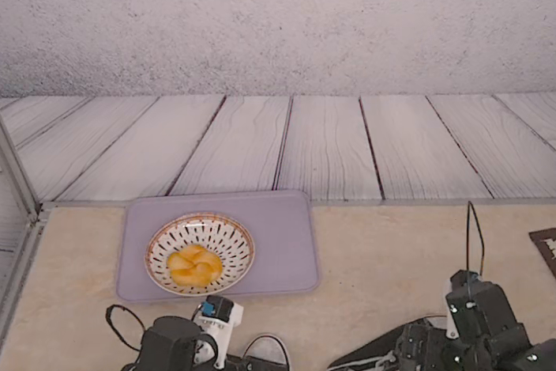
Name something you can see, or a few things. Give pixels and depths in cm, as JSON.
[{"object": "yellow bread roll", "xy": [194, 266], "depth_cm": 108.1}, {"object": "patterned ceramic bowl", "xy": [198, 253], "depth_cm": 110.4}, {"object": "lavender tray", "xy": [177, 247], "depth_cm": 114.5}]
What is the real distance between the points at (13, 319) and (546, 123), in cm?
104.6
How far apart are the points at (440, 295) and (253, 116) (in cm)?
47.4
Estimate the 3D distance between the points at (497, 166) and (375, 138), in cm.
26.6
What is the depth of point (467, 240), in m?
0.673
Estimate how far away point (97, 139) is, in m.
1.152
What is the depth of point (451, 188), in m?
1.250
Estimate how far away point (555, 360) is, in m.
0.619
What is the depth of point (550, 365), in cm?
60.6
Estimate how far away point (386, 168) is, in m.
1.201
